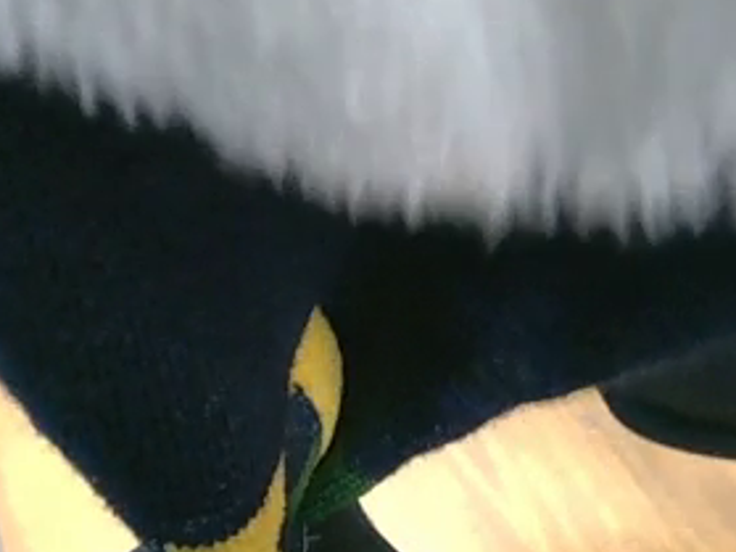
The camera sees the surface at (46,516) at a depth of 38 cm.
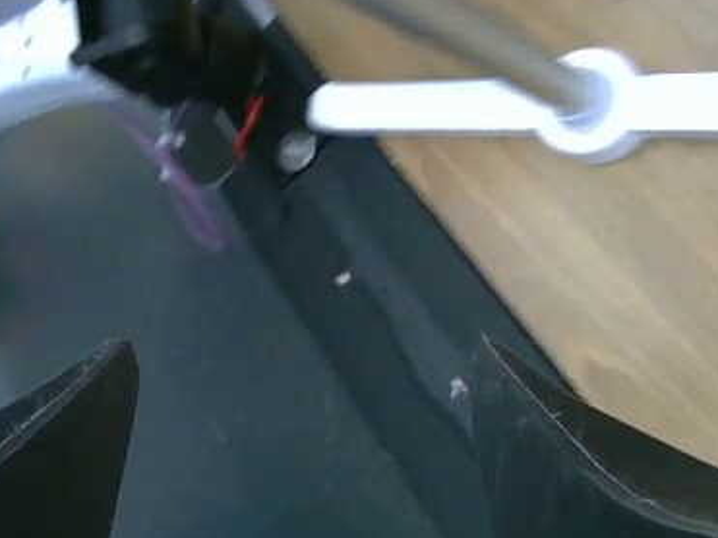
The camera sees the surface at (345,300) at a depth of 52 cm.
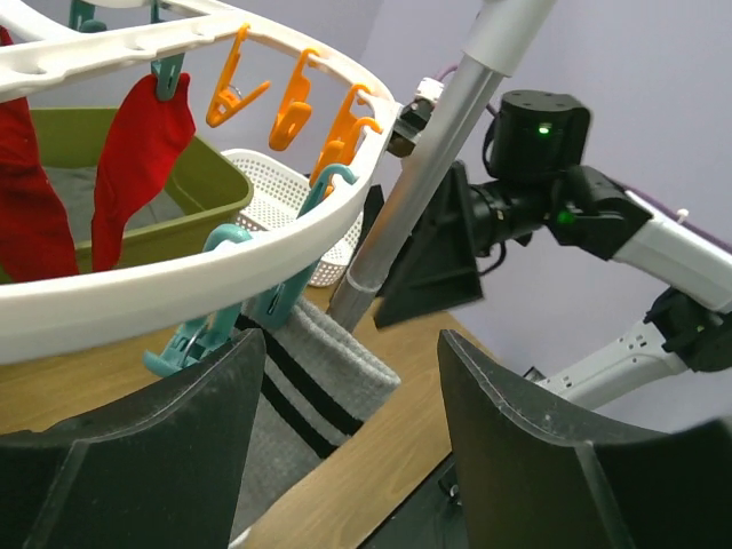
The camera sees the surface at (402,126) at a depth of 36 cm.
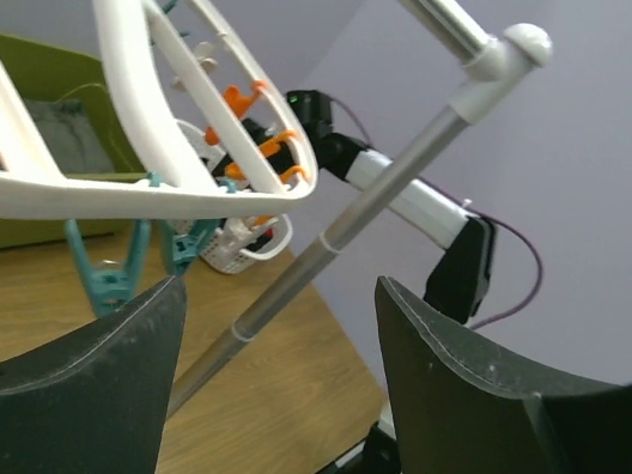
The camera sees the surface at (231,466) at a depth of 62 cm.
